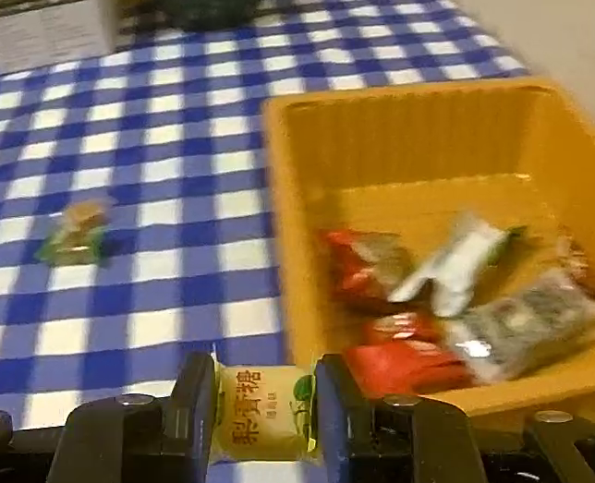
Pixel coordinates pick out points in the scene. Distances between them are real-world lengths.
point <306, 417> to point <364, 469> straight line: 3.7 cm
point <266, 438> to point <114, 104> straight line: 53.8 cm
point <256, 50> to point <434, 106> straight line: 28.1 cm
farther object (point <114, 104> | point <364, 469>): Point <114, 104>
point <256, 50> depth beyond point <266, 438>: 56.3 cm
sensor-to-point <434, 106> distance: 46.9 cm
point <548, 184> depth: 46.4 cm
